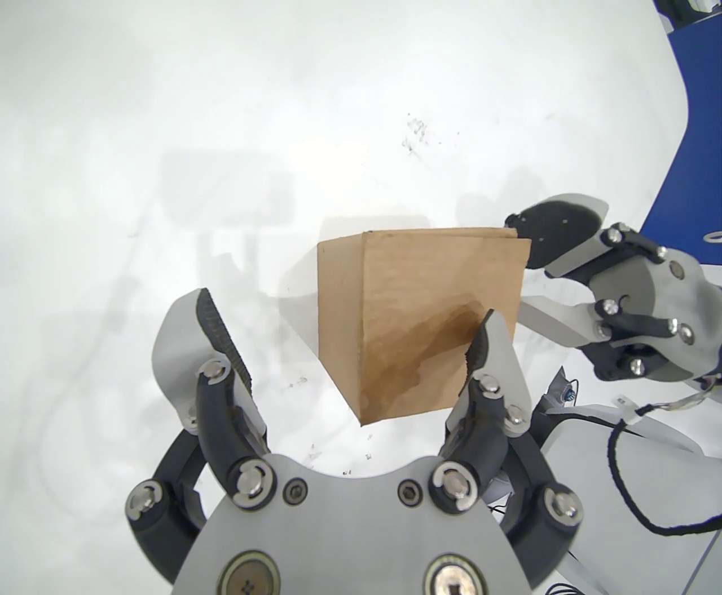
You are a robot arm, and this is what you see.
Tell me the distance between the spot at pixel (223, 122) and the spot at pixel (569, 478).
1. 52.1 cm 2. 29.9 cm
1.
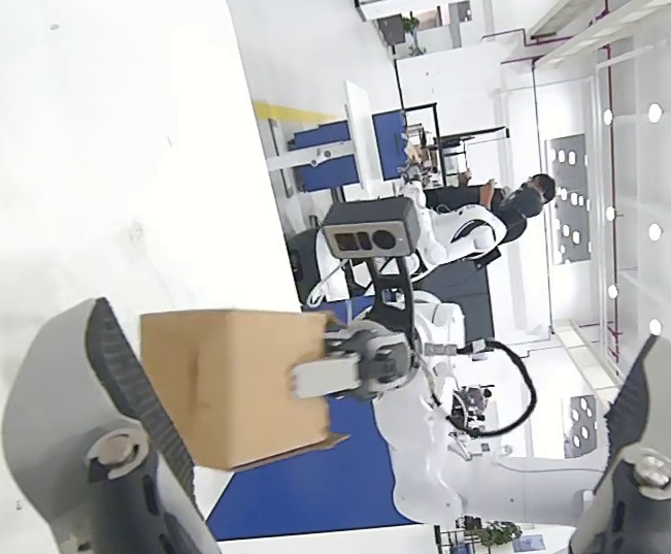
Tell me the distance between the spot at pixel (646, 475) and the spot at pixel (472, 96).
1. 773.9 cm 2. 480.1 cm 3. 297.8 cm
1.
